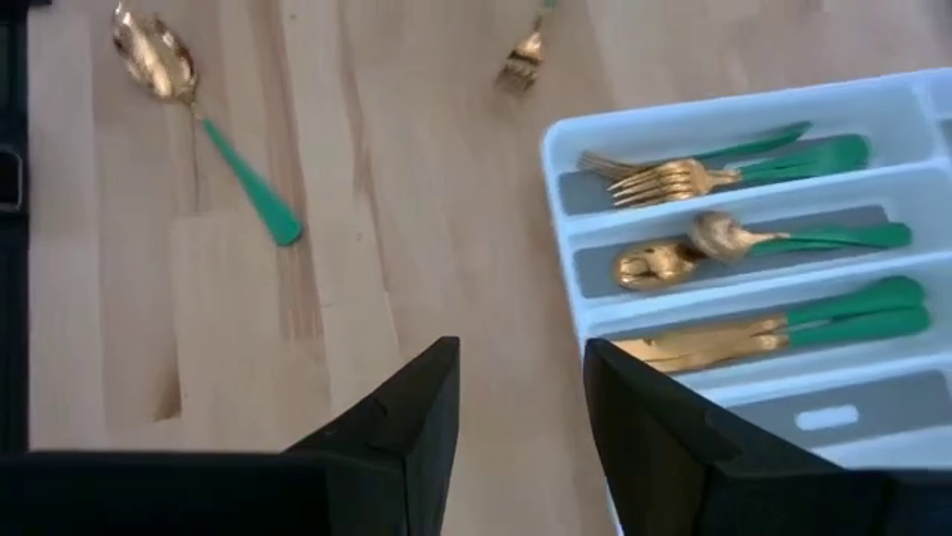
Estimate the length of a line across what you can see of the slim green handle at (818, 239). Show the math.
Physical size ≈ 10.9 cm
Edges: (758, 243), (911, 234)
Apparent size = √((911 - 758)² + (243 - 234)²) = 153 px
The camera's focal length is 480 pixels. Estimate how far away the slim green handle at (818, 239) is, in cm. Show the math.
Depth = focal length · physical size / apparent size = 480 · 10.9 / 153 = 34.2 cm
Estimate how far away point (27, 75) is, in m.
0.345
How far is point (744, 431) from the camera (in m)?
0.065
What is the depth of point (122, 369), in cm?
30.4
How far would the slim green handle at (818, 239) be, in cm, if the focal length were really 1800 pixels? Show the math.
Depth = focal length · physical size / apparent size = 1800 · 10.9 / 153 = 128.2 cm
